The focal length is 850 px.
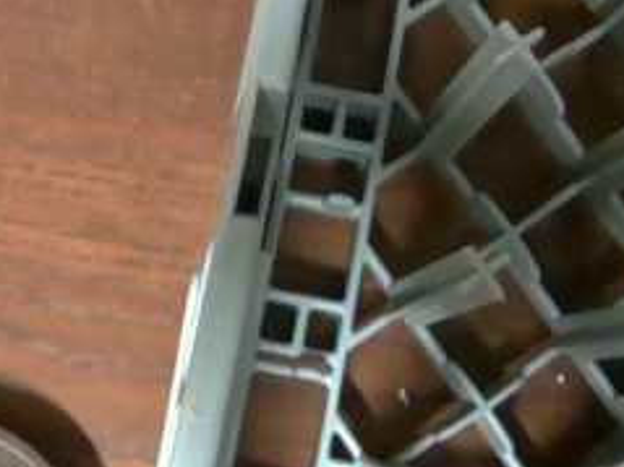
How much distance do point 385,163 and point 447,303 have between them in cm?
6.9

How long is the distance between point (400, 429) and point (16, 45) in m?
0.18

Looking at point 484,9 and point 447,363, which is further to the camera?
point 484,9

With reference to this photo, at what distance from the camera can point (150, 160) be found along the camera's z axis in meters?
0.28

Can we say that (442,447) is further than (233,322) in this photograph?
Yes

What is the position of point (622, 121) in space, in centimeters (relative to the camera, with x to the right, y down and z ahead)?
(10.1, -3.6, 29.2)

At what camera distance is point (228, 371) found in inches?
6.75

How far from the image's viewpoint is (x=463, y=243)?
0.28 metres

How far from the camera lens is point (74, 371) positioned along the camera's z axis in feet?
0.86

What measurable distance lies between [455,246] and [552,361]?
0.155 ft

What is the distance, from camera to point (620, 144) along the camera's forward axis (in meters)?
0.25

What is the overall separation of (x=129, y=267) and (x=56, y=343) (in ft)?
0.11

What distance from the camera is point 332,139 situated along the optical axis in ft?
0.88

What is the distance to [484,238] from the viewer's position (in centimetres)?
27.6

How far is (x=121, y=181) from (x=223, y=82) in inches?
1.88

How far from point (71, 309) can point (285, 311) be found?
0.227ft

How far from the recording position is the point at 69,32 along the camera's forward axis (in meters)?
0.28

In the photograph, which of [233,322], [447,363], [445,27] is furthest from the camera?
[445,27]

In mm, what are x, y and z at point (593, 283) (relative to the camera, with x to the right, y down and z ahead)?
(90, 16, 283)

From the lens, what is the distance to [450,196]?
0.28 m

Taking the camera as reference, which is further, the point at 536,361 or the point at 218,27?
the point at 218,27

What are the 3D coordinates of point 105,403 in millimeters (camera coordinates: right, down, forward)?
(-66, 54, 262)

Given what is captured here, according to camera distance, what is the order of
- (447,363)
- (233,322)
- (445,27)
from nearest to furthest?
(233,322)
(447,363)
(445,27)
